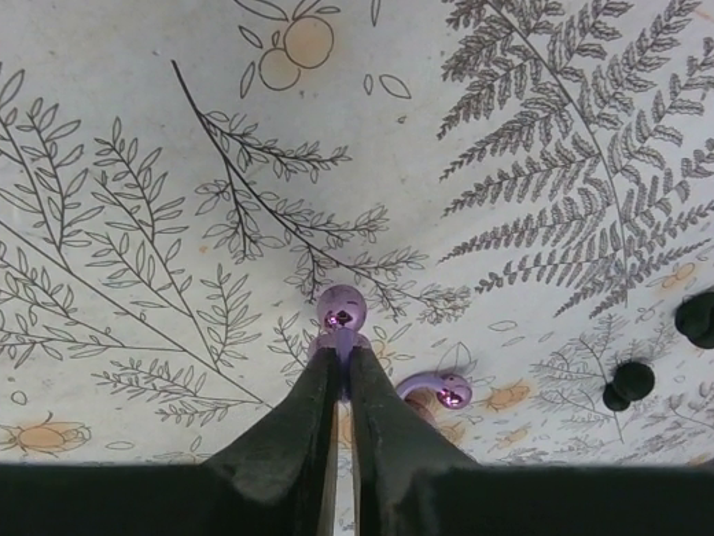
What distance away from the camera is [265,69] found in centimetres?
11.3

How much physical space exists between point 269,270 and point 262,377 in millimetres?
46

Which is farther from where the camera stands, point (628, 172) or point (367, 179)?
point (628, 172)

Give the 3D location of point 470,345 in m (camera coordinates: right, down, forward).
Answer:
(0.040, 0.027, 0.209)

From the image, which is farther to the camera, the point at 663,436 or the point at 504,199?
the point at 663,436

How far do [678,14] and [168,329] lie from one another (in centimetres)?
14.4

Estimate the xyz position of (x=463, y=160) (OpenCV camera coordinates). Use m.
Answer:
(0.026, -0.026, 0.147)

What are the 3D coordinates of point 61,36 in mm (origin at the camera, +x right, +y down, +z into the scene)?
(-49, -38, 97)

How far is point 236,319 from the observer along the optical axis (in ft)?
0.524

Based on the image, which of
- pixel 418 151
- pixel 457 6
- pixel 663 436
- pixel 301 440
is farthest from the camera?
pixel 663 436

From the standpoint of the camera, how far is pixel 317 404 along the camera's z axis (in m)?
0.101

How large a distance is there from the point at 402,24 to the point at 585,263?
11.4cm

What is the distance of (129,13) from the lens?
9.8cm

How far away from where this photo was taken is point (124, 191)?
0.398ft

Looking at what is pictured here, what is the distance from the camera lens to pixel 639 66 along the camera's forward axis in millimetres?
144

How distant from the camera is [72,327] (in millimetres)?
142

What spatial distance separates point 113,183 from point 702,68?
144 mm

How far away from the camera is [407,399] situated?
0.221 m

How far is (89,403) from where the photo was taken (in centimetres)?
16.4

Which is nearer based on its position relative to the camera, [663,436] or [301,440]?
[301,440]

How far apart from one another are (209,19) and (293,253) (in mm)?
61

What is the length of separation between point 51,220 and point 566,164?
0.126 m

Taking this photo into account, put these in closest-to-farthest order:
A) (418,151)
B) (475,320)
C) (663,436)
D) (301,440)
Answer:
(301,440)
(418,151)
(475,320)
(663,436)
